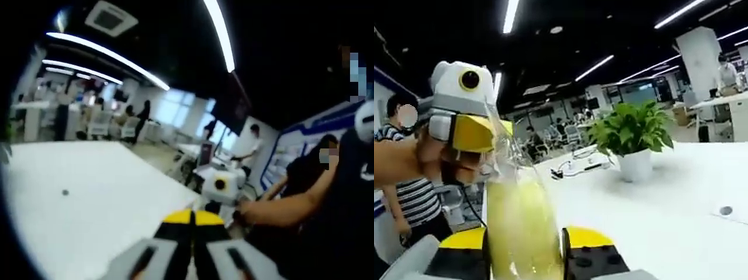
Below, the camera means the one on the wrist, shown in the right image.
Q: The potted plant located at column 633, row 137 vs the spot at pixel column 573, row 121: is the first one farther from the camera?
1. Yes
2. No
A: 2.
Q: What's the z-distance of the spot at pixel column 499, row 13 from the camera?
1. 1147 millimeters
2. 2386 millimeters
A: 2.
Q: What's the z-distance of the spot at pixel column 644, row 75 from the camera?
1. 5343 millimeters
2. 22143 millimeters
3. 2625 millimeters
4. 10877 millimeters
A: 1.
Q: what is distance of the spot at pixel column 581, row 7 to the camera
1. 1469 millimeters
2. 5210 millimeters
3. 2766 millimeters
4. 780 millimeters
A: 3.
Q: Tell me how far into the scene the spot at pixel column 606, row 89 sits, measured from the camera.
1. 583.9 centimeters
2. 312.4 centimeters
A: 1.
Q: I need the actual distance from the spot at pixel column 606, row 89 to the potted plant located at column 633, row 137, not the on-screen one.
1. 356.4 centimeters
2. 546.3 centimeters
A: 2.
